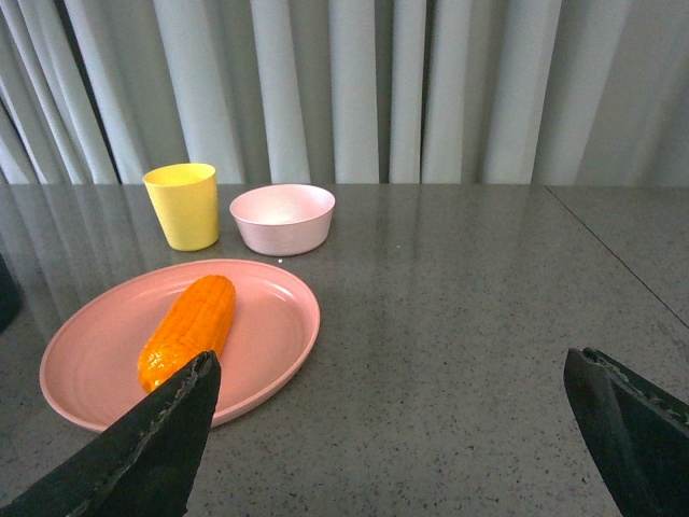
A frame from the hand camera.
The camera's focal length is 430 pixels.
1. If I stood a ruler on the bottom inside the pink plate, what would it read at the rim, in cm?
2.2 centimeters
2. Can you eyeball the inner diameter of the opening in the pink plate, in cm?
19.4 centimeters
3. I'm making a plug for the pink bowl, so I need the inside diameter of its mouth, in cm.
11.8 centimeters
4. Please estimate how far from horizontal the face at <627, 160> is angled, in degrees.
86 degrees
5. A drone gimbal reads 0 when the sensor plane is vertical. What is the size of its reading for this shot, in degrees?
29 degrees
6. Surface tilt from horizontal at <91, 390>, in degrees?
15 degrees
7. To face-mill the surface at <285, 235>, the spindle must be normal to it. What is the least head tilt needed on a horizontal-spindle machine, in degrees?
18 degrees
